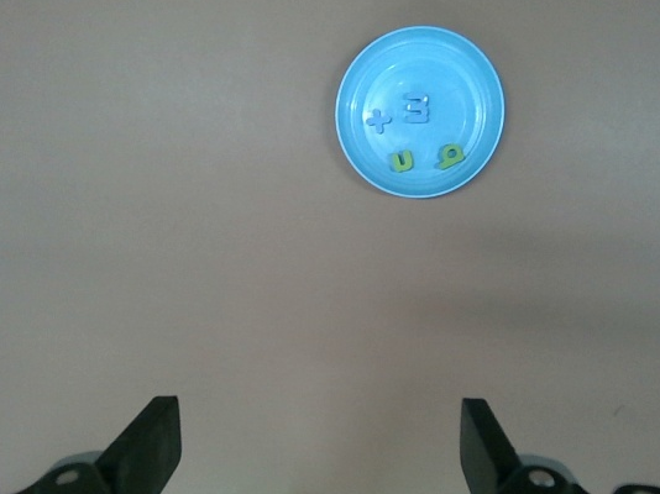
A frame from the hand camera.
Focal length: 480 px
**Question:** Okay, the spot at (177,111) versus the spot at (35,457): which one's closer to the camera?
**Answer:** the spot at (177,111)

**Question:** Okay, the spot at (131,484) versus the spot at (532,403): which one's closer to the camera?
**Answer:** the spot at (131,484)

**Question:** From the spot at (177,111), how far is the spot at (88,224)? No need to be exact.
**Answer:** 20 cm

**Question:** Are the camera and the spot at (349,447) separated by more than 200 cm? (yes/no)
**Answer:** no

